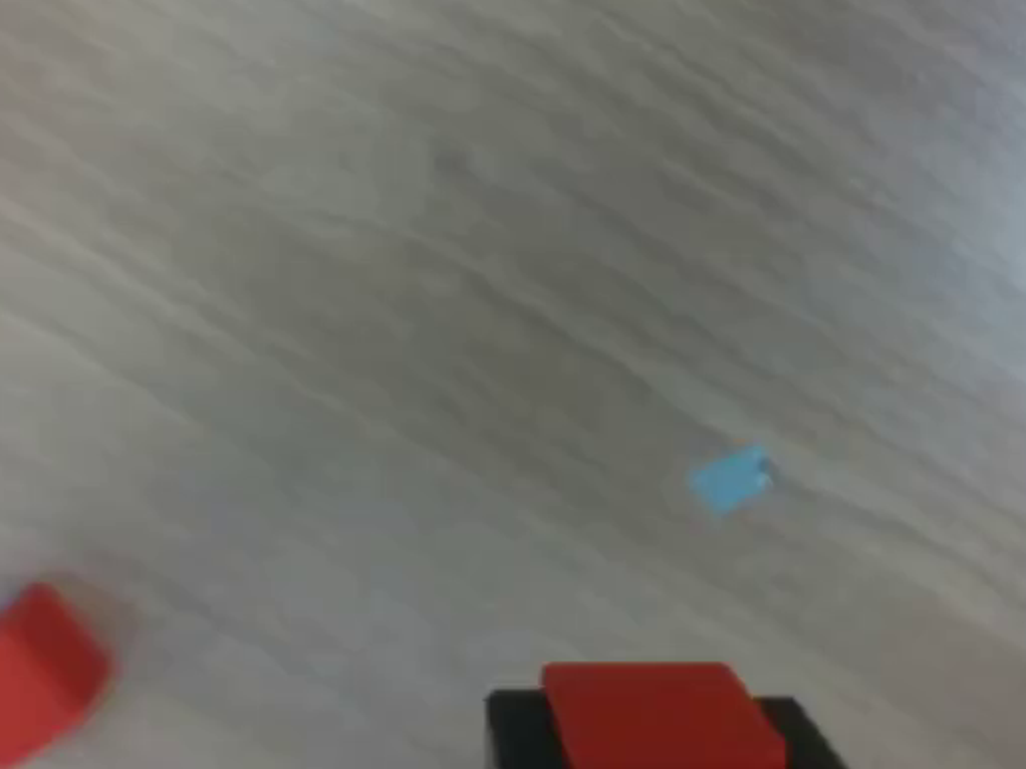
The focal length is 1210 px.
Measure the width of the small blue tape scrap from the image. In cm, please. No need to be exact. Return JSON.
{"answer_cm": 1}
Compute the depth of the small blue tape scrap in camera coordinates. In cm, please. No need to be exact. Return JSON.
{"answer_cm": 25}
